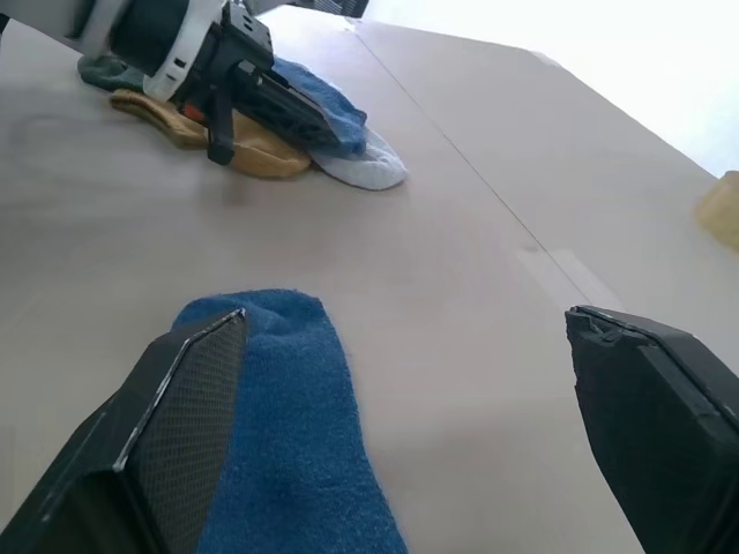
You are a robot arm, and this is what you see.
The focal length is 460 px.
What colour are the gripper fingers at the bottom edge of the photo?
The gripper fingers are black.
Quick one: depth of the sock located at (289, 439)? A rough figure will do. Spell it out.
seventeen centimetres
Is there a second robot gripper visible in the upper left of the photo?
Yes, there is.
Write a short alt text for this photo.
A wrist camera view of a robot's open gripper over a tabletop with cloth items, and another robot arm reaching toward a small pile of them.
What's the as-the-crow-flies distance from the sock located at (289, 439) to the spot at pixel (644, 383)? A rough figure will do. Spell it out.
thirteen centimetres
